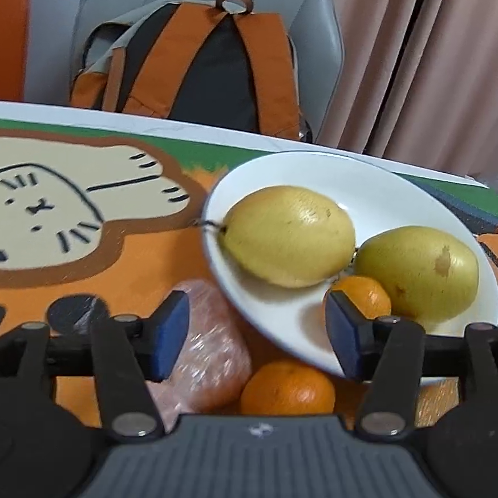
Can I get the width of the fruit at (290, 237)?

7.6 centimetres

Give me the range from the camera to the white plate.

33.3 centimetres

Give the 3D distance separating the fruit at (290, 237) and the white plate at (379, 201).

13.3 centimetres

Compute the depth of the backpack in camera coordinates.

61.7 centimetres

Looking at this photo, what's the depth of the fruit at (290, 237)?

22.8 centimetres

